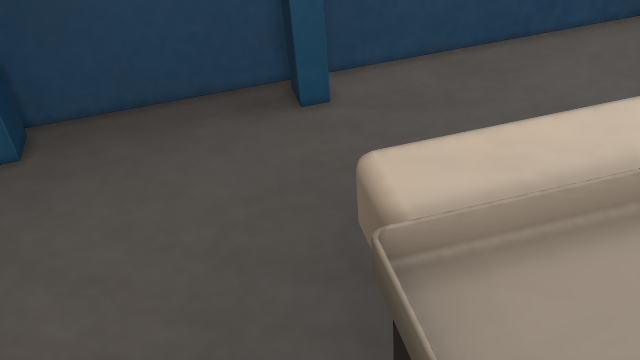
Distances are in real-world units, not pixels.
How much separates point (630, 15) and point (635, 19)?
0.079ft

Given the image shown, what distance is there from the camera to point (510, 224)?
0.921 ft

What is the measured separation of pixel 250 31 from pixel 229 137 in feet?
1.240

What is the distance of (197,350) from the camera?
3.932 feet

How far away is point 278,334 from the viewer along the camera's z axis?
121.5 cm

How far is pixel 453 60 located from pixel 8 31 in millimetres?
1411

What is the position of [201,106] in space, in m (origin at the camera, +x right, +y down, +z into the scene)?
(-0.386, -0.239, 1.992)

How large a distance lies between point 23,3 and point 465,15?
55.16 inches

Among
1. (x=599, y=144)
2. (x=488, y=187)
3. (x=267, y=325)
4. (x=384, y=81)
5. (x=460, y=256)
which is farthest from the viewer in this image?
(x=384, y=81)

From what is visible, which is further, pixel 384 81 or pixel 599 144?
pixel 384 81

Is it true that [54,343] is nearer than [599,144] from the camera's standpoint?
No

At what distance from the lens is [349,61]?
210.8 cm

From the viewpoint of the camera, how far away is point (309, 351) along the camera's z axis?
46.30 inches

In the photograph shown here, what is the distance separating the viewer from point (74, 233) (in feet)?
4.981

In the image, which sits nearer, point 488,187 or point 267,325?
point 488,187

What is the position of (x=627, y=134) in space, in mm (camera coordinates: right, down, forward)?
(176, -26, 350)

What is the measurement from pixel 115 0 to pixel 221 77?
0.402m

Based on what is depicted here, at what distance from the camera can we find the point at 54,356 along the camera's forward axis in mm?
1214

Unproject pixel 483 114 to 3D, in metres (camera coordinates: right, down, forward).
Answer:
(0.486, -0.195, 1.819)

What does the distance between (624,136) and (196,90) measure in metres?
1.802

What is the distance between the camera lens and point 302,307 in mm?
1267

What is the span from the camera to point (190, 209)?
156.0 centimetres

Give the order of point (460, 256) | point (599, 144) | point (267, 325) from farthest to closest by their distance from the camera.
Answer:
point (267, 325) > point (599, 144) > point (460, 256)
